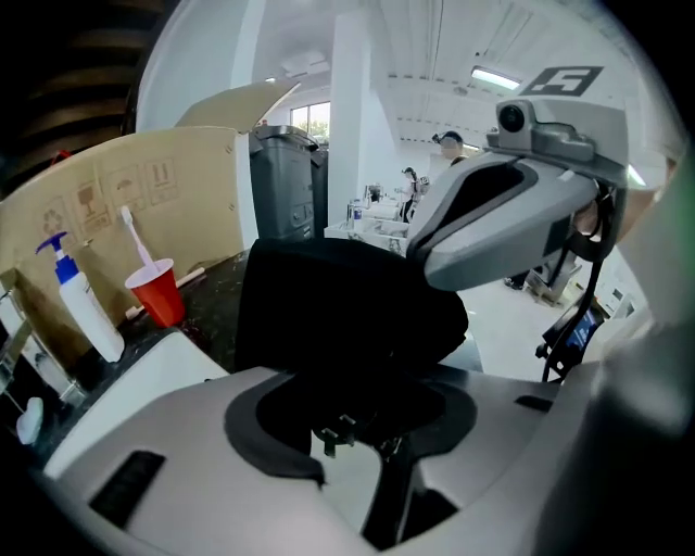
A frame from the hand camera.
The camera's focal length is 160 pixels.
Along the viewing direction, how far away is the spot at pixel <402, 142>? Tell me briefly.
172.7 inches, roughly.

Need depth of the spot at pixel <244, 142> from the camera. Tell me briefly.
Around 17.6 inches.

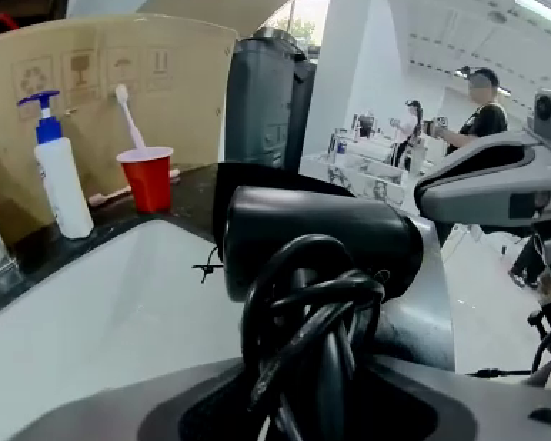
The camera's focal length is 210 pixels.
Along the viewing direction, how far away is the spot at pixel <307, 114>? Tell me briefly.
57.2 inches, roughly.

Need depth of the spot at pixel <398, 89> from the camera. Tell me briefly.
Around 173.6 inches.

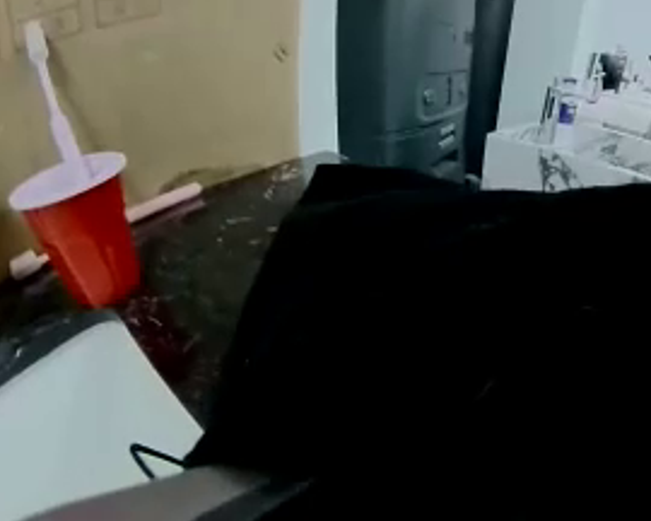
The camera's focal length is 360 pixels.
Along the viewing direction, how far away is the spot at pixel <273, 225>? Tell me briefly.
12.2 inches, roughly.

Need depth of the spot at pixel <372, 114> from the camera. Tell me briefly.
Around 34.5 inches.

